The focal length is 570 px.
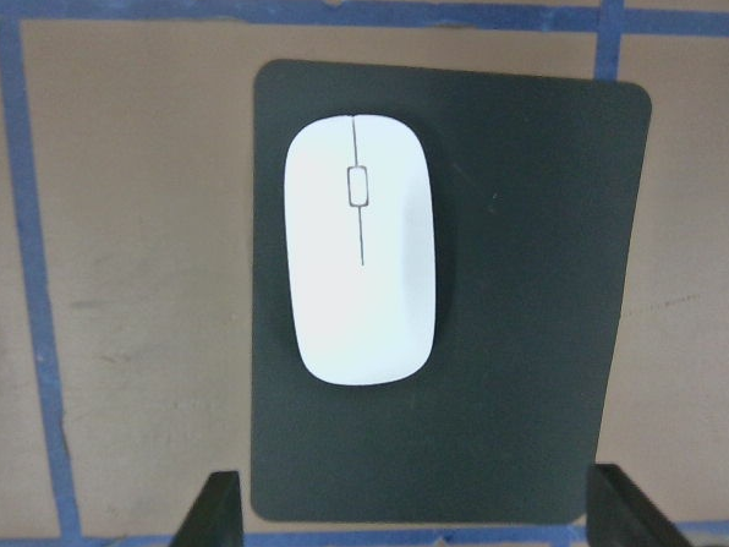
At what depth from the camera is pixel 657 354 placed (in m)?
0.261

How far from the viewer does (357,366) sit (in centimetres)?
24.1

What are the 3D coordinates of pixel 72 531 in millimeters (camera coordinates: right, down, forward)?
(-138, 122, 269)

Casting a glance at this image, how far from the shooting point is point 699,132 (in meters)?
0.238

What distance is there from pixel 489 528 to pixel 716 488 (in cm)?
11.5

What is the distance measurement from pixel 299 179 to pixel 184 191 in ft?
0.169

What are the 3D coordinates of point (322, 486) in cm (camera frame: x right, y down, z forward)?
(-2.0, 10.1, 26.9)

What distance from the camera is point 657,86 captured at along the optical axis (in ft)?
0.762

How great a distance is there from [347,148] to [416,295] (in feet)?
0.210

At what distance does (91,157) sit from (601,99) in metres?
0.208

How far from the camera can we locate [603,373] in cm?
26.2

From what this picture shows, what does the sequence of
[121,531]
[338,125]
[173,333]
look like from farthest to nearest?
[121,531]
[173,333]
[338,125]

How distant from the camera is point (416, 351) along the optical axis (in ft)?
0.787

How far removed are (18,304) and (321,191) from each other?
0.139m

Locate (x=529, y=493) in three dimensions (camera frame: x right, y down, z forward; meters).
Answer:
(0.080, 0.107, 0.276)

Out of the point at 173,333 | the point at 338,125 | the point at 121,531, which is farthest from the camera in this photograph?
the point at 121,531

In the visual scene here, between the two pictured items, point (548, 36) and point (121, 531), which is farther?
point (121, 531)

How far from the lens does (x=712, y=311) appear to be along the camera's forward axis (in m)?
0.258

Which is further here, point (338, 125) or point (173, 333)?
point (173, 333)

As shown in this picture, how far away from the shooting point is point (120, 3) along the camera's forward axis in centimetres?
21.6

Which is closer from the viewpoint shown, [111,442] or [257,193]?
[257,193]

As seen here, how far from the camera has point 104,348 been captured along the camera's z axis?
0.248 metres

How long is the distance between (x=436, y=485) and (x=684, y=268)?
15.1cm
